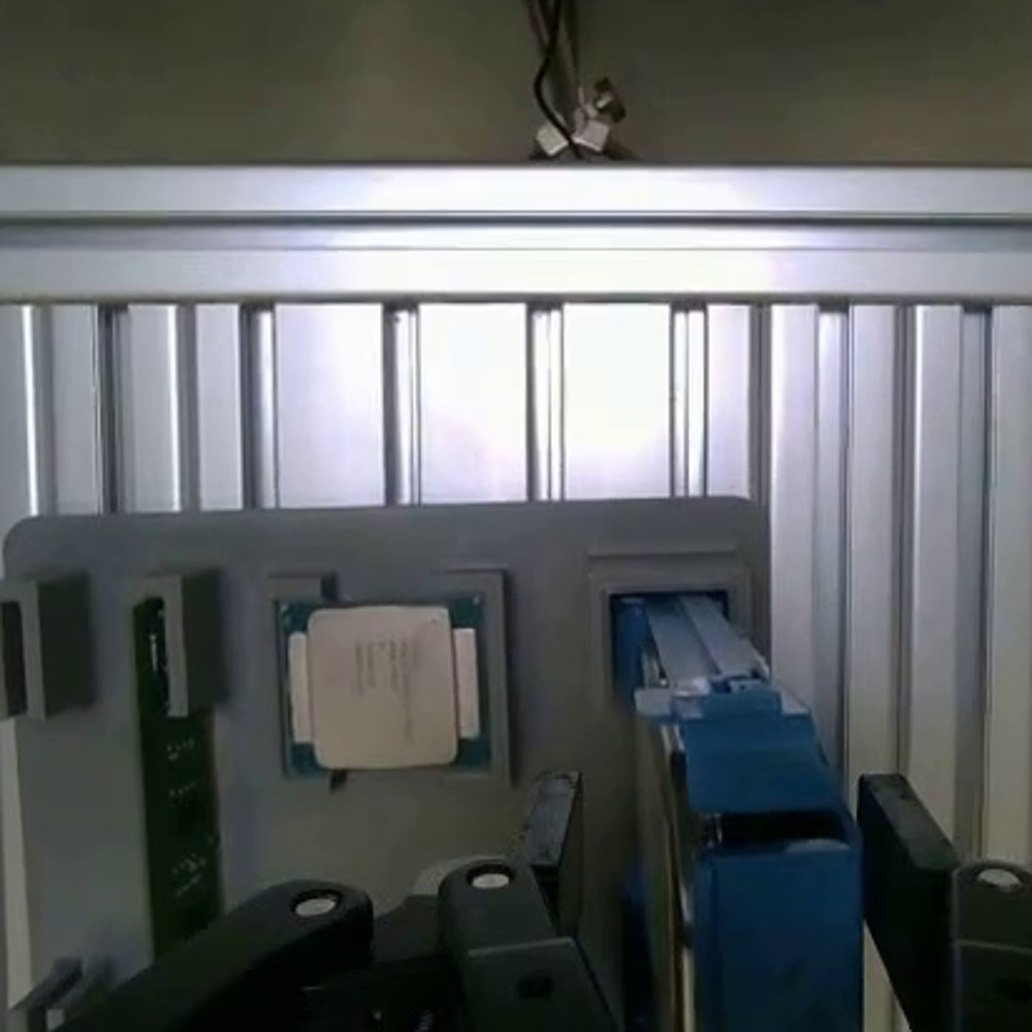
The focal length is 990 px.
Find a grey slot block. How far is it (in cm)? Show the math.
Pixel: (38, 619)
Endpoints: (33, 580), (42, 717)
Apparent size = √((42 - 33)² + (717 - 580)²) = 137 px
True size ≈ 3.5 cm
Depth = focal length · true size / apparent size = 990 · 3.5 / 137 = 25.3 cm
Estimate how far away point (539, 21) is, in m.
1.068
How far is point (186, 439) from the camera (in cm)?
26.9
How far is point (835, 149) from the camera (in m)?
1.071
